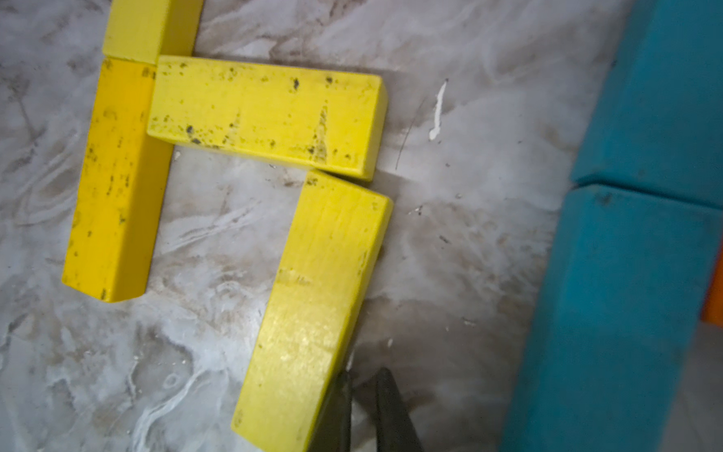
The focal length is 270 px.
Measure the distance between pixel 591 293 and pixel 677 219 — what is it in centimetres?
2.5

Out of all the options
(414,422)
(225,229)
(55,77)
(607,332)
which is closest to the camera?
(607,332)

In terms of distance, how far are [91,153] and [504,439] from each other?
0.182 meters

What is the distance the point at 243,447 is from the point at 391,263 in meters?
0.093

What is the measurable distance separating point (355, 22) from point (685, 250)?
0.117 metres

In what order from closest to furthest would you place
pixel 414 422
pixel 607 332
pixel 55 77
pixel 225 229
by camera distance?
1. pixel 607 332
2. pixel 414 422
3. pixel 225 229
4. pixel 55 77

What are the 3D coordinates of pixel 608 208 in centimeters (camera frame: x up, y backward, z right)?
(0.4, -6.9, 6.3)

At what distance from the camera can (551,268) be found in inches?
3.11

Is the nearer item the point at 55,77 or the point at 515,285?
the point at 515,285

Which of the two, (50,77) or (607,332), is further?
(50,77)

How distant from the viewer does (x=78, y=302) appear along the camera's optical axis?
135mm

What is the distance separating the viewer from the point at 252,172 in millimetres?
112

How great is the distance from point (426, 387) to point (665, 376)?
0.061 m

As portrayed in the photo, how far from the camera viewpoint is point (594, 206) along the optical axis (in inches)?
2.76

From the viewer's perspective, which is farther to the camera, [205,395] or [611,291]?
[205,395]

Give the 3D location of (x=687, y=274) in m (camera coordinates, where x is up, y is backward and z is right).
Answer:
(-0.011, -0.064, 0.078)

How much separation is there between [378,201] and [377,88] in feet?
0.106

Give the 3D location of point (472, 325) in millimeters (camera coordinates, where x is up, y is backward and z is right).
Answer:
(-31, -90, 37)

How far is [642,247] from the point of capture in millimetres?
67

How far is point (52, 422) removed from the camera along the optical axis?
0.451ft

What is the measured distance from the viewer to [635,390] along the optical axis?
2.61 inches

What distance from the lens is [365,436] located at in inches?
3.84

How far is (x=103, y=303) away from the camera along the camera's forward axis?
0.428 feet
